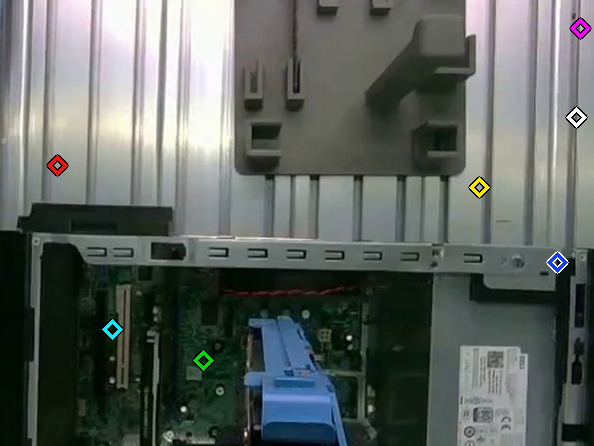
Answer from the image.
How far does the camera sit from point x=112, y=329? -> About 43.5 cm.
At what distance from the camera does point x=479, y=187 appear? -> About 50.1 cm.
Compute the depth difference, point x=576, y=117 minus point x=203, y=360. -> About 7.1 cm.
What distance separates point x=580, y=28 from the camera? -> About 52.1 cm.
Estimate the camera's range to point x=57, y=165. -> About 46.0 cm.
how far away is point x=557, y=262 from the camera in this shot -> About 32.3 cm.
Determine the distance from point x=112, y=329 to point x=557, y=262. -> About 33.8 cm.
